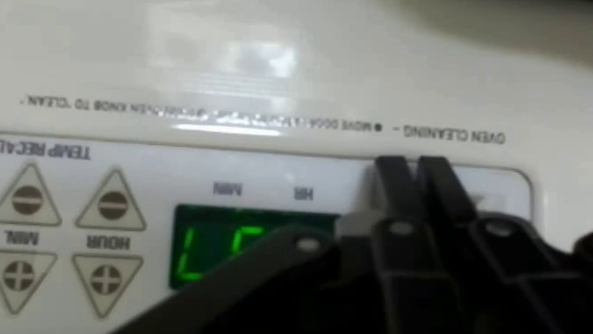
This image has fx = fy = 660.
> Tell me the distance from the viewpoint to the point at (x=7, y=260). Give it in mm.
158 mm
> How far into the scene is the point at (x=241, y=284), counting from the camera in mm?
109 mm
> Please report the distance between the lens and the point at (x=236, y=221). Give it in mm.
169 mm
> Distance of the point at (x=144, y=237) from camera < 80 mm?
no
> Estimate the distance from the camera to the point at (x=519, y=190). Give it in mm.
181 mm
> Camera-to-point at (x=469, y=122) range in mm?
180 mm
